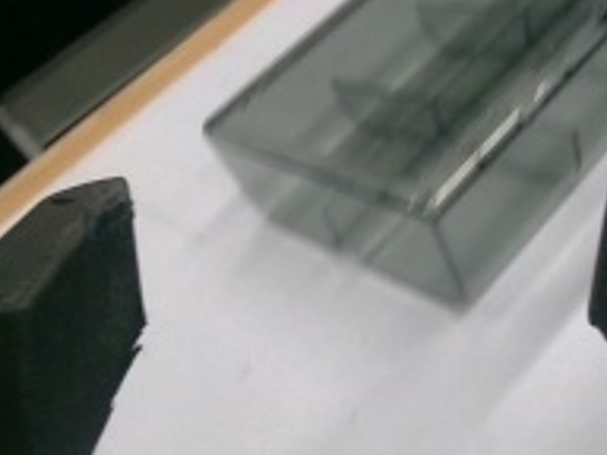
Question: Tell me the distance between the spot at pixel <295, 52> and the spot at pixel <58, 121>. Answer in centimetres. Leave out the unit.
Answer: 152

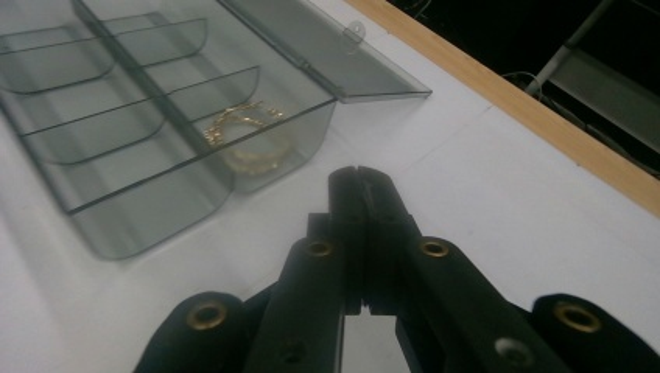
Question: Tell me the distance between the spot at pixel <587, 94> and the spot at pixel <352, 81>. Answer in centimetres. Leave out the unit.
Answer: 143

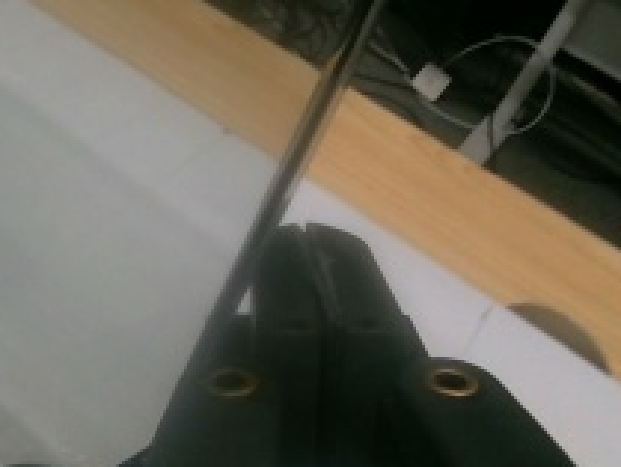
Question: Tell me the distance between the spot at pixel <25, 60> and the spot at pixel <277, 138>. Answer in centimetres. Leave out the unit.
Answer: 11

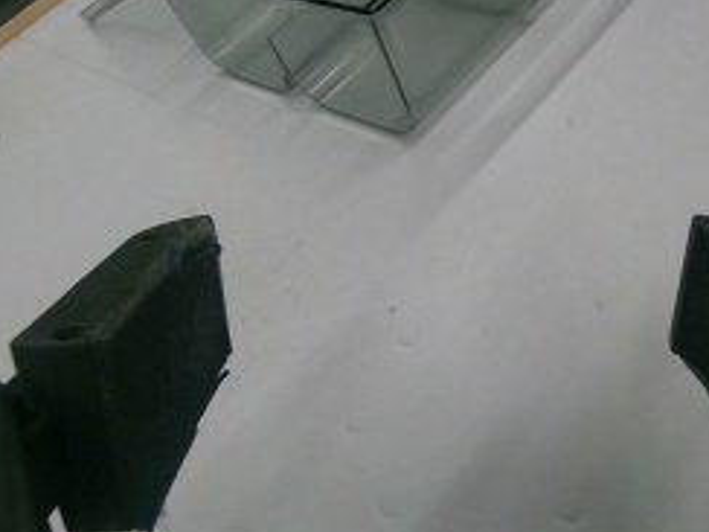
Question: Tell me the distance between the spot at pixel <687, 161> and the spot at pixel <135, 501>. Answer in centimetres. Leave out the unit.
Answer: 14

